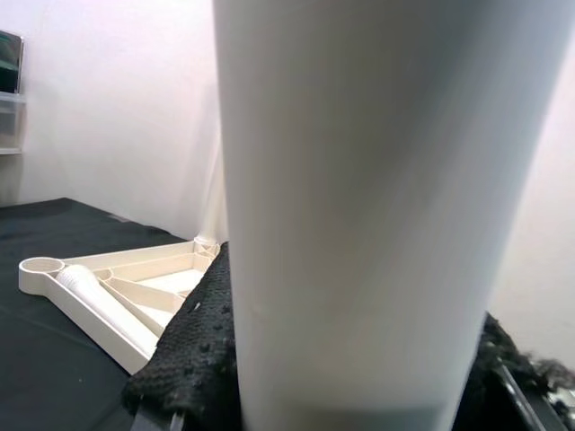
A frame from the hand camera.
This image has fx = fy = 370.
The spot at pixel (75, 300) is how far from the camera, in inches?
18.7
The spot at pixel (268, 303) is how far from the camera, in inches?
2.4
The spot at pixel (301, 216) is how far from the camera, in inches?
2.1
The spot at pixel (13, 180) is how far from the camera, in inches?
38.2
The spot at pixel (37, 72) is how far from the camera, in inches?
35.8
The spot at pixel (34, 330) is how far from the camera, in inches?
17.3
